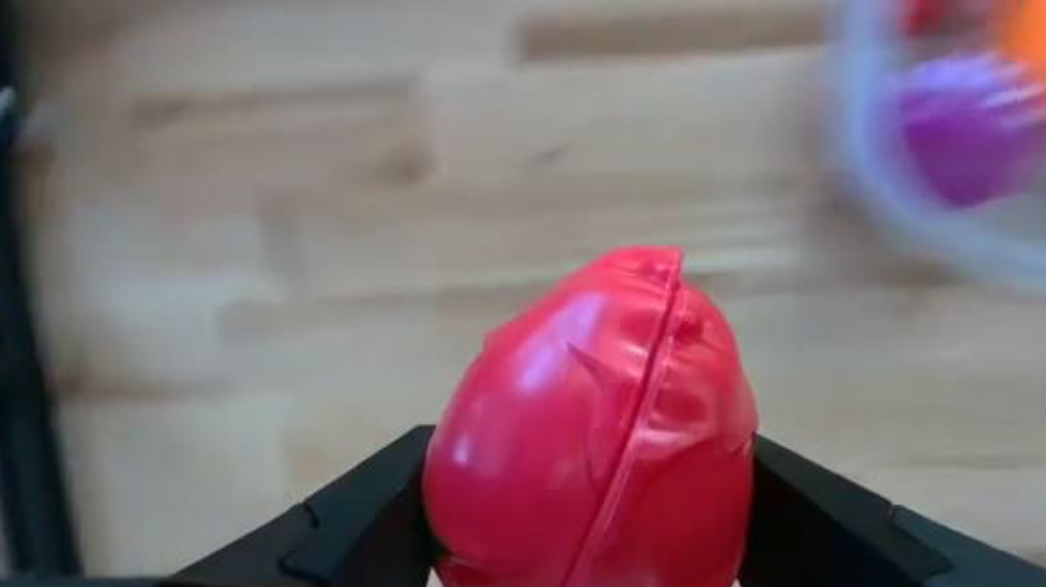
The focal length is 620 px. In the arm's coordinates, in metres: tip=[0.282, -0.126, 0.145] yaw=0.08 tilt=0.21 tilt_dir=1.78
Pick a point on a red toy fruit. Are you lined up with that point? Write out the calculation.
Red toy fruit: at (589, 459)
Spot straight below the gripper: (589, 457)
Offset right in the picture ≈ -0.002 m
Offset up in the picture ≈ 0.010 m
Picture right, in the arm's axes = (cos(yaw), sin(yaw)) = (cos(0.08), sin(0.08)) = (0.997, 0.080)
Picture up, in the arm's axes = (-sin(yaw), cos(yaw)) = (-0.080, 0.997)
Move = offset right × picture right + offset up × picture up = -0.002 × (0.997, 0.080) + 0.010 × (-0.080, 0.997) = (-0.003, 0.010) m
New position = tip + move = (0.282, -0.126) + (-0.003, 0.010) = (0.279, -0.116) m
Distance to move = √((-0.003)² + 0.010²) = 0.010 m
Lined up (within 0.02 m)? 0.010 < 0.02, so yes
